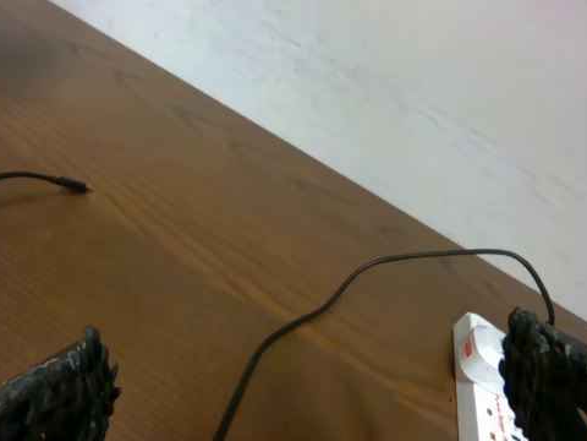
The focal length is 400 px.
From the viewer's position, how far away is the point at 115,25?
0.66 m

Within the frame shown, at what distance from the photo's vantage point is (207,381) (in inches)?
10.40

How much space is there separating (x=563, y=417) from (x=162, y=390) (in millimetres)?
226

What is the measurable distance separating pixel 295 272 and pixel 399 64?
0.34 m

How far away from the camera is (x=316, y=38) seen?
22.15 inches

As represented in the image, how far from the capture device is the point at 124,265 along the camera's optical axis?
1.023 feet

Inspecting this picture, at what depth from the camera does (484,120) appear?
21.14 inches

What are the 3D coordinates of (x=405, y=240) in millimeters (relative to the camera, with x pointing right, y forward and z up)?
(154, 545, -28)

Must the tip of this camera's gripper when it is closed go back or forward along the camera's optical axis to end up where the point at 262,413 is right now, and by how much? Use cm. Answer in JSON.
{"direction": "forward", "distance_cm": 16.8}

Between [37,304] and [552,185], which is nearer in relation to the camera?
[37,304]

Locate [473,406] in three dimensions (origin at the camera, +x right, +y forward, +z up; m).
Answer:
(0.145, 0.317, -0.149)

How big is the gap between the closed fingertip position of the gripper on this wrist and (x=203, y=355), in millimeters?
204

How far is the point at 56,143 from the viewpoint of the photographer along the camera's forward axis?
39.2cm

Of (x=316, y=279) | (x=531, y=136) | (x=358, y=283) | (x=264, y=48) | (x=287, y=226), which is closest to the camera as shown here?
(x=316, y=279)

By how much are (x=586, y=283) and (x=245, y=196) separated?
52.1 centimetres

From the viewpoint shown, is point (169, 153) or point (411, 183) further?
point (411, 183)

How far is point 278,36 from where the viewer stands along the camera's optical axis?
0.58 m

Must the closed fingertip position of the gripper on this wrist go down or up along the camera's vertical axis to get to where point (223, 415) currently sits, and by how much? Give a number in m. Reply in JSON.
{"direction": "down", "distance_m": 0.089}

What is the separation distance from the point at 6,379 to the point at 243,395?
0.14 meters

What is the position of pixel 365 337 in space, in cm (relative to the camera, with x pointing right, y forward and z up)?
(6.5, 36.1, -10.6)

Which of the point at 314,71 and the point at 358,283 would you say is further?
the point at 314,71

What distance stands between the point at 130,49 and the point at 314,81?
1.070 ft

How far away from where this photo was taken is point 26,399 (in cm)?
6.7

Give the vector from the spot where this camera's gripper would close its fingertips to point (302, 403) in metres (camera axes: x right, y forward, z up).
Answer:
(0.006, 0.186, -0.095)

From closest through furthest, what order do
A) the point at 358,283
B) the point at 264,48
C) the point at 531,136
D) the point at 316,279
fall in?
the point at 316,279 → the point at 358,283 → the point at 531,136 → the point at 264,48

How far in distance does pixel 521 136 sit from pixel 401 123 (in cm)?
16.0

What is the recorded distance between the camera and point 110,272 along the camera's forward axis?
0.986 feet
